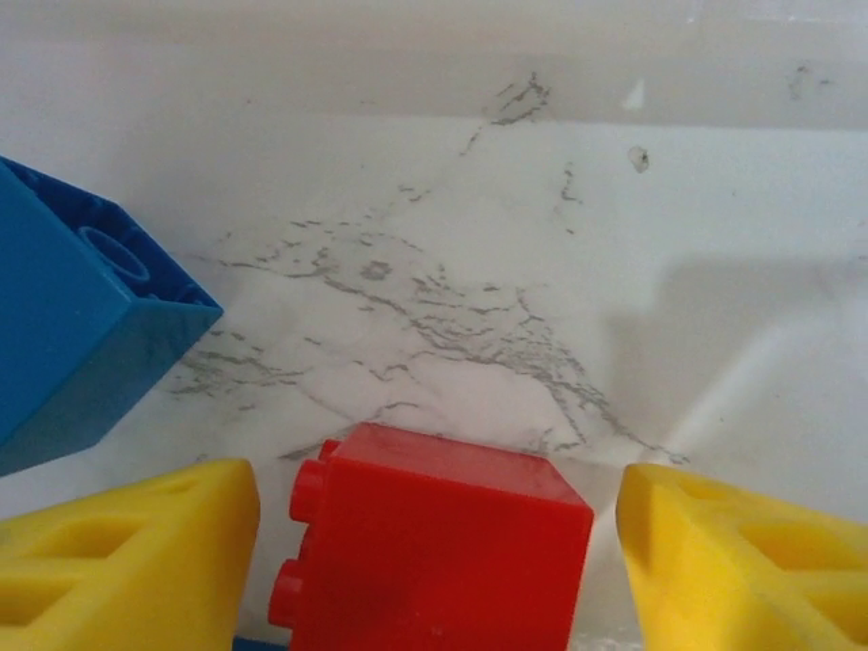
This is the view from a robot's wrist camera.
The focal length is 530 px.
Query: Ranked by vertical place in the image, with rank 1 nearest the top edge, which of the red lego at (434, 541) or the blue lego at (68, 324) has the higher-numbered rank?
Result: the red lego
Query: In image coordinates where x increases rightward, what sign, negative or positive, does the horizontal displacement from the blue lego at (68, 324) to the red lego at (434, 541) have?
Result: positive
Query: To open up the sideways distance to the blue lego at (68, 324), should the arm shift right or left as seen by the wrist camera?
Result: right
